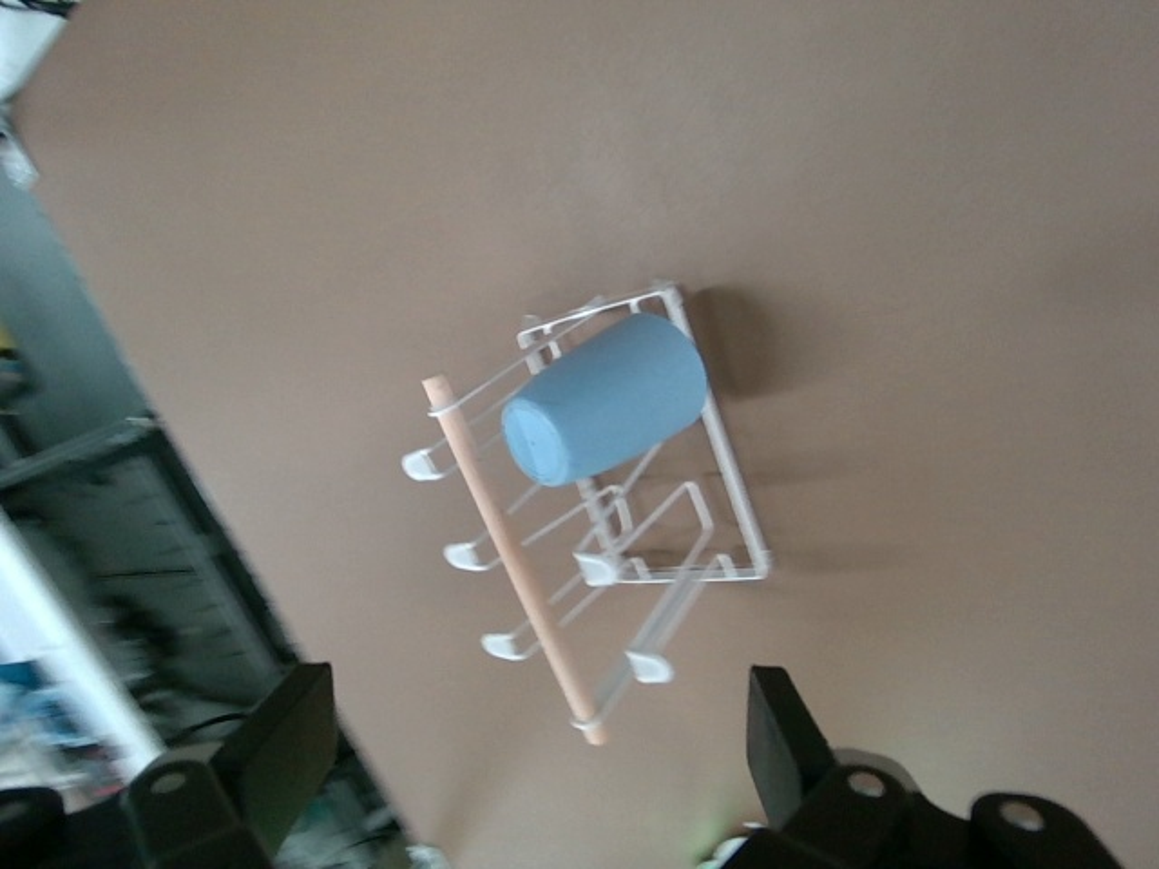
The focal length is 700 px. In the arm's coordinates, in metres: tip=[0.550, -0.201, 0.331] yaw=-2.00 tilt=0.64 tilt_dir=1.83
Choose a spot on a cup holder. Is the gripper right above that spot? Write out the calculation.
Cup holder: at (598, 525)
Spot straight below the gripper: (842, 318)
Gap right in the picture ≈ -0.168 m
Gap up in the picture ≈ -0.200 m
Picture right, in the arm's axes = (cos(yaw), sin(yaw)) = (cos(-2.00), sin(-2.00)) = (-0.416, -0.909)
Picture up, in the arm's axes = (-sin(yaw), cos(yaw)) = (0.909, -0.416)
Move = gap right × picture right + gap up × picture up = -0.168 × (-0.416, -0.909) + (-0.200) × (0.909, -0.416) = (-0.112, 0.236) m
Goal = tip + move = (0.550, -0.201) + (-0.112, 0.236) = (0.438, 0.035) m
Length of the move = √((-0.112)² + 0.236²) = 0.261 m
Lined up (within 0.02 m)? 0.261 ≥ 0.02, so no
